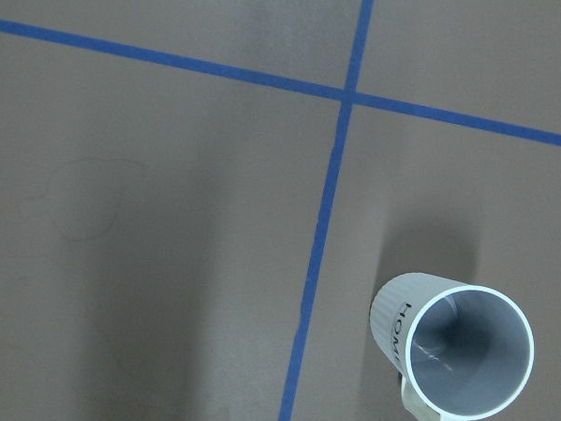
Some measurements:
depth at the surface at (138, 7) (metres) = 0.349
the surface at (170, 226) / the surface at (451, 304) distance (metres) = 0.238
the surface at (170, 226) to the surface at (524, 324) depth separation (metres) = 0.076
real distance the surface at (510, 238) to the surface at (358, 72) (metres) = 0.189
Euclidean distance the surface at (524, 324) to the surface at (397, 296) (metres) = 0.080
the surface at (397, 296) range from camera (metres) = 0.313
the surface at (451, 304) z distance from camera (metres) = 0.356
